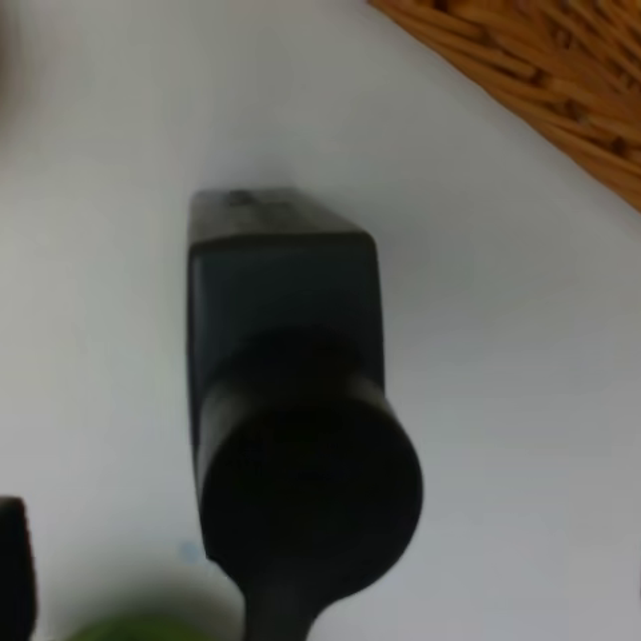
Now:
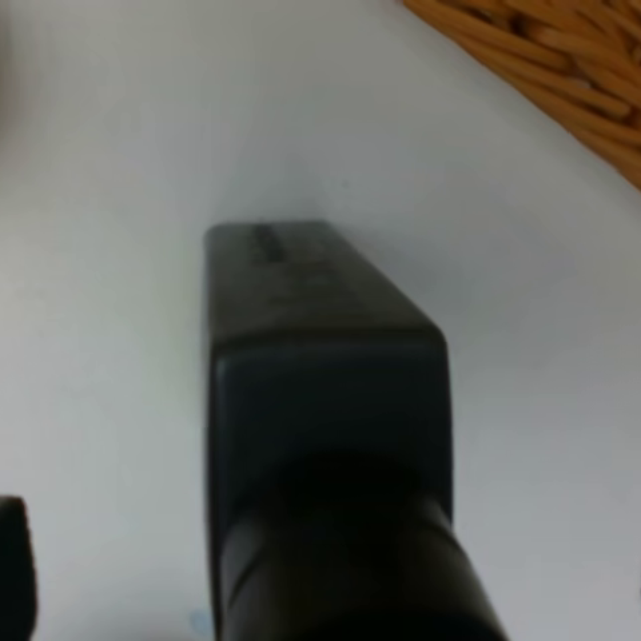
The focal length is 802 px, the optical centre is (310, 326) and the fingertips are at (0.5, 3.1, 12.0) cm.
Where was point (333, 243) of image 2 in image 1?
[300, 200]
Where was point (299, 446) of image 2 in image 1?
[260, 326]
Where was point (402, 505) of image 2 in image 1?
[341, 372]
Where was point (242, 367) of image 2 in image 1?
[213, 263]
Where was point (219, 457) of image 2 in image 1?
[196, 335]
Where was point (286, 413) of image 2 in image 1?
[250, 300]
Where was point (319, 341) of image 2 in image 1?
[274, 243]
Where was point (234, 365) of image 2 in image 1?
[207, 262]
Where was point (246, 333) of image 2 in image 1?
[216, 238]
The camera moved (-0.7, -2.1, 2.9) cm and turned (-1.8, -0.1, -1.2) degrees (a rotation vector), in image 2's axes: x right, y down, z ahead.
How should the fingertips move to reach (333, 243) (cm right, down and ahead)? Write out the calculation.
In image 1: (300, 200)
Lens distortion: small
Without the rotation = (300, 200) rotated by (1.8, 0.1, 1.2) degrees = (304, 174)
Shift in y = 174 − 243 = -69 px
Pixels from centre = 174 − 326 = -152 px
Depth = (focal length × move down − pixels from centre × move ahead) ÷ shift = (802 × (-2.1) − (-152) × 2.9) ÷ (-69) = (-1684.2 − (-440.8)) ÷ (-69) = -1243.4 ÷ (-69) = 18.0 cm
Right of the camera = (x − centre x) × depth ÷ focal length = (333 − 310) × 18.0 ÷ 802 = 0.5 cm
Down from the camera = (y − centre y) × depth ÷ focal length = (243 − 326) × 18.0 ÷ 802 = -1.9 cm
From the fingertips = (right, down, depth) − fingertips = (0.5, -1.9, 18.0) − (0.5, 3.1, 12.0) = (0.0, -5.0, 6.0) cm
Between the fingers? no
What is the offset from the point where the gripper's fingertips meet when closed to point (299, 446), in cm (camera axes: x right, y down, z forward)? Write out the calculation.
In image 1: (260, 326)
Lens distortion: small
Without the rotation = (260, 326) rotated by (1.8, 0.1, 1.2) degrees = (262, 300)
Shift in y = 300 − 446 = -146 px
Pixels from centre = 300 − 326 = -26 px
Depth = (focal length × move down − pixels from centre × move ahead) ÷ shift = (802 × (-2.1) − (-26) × 2.9) ÷ (-146) = (-1684.2 − (-75.4)) ÷ (-146) = -1608.8 ÷ (-146) = 11.0 cm
Right of the camera = (x − centre x) × depth ÷ focal length = (299 − 310) × 11.0 ÷ 802 = -0.2 cm
Down from the camera = (y − centre y) × depth ÷ focal length = (446 − 326) × 11.0 ÷ 802 = 1.6 cm
From the fingertips = (right, down, depth) − fingertips = (-0.2, 1.6, 11.0) − (0.5, 3.1, 12.0) = (-0.7, -1.5, -1.0) cm
Between the fingers? maybe
